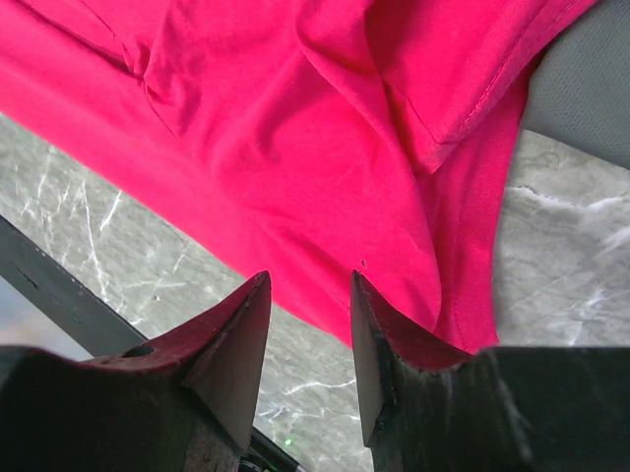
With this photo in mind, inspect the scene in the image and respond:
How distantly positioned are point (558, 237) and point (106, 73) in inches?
11.04

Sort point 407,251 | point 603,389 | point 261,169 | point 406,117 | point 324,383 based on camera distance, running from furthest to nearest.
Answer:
point 324,383, point 261,169, point 407,251, point 406,117, point 603,389

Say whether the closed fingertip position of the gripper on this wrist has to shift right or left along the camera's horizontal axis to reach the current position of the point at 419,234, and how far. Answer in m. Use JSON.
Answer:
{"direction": "right", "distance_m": 0.051}

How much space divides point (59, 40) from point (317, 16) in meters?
0.214

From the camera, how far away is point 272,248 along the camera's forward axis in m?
0.244

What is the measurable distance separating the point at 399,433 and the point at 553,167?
14.2cm

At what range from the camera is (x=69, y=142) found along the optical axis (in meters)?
0.307

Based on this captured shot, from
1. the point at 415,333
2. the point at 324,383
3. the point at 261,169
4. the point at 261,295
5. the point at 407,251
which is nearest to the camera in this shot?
the point at 415,333

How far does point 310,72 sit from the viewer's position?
0.580 ft

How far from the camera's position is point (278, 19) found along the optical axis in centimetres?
17.7

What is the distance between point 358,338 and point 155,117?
0.659ft

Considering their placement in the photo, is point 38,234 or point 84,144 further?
point 38,234

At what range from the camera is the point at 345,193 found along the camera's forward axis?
0.203 metres

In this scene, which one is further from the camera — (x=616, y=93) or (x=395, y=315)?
(x=616, y=93)

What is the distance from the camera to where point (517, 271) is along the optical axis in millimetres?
184

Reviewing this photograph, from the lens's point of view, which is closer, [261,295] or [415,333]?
[415,333]

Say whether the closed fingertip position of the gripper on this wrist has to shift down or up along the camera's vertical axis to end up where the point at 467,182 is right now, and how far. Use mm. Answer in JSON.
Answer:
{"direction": "up", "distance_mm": 42}

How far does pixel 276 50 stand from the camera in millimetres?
185

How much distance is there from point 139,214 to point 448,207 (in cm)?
25.1

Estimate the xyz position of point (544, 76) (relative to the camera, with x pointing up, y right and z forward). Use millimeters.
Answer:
(57, 80, 138)

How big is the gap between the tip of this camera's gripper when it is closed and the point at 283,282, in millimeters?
103

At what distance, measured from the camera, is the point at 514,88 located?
0.491ft

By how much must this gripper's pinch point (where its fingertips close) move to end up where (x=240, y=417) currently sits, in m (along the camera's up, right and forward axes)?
(-0.029, -0.016, -0.050)

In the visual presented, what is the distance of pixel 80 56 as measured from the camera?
0.848 ft

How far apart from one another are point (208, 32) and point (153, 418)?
0.191 metres

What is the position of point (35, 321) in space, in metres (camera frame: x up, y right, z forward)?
(-0.123, -0.405, 0.540)

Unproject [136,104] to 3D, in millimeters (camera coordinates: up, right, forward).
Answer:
(84, -120, 248)
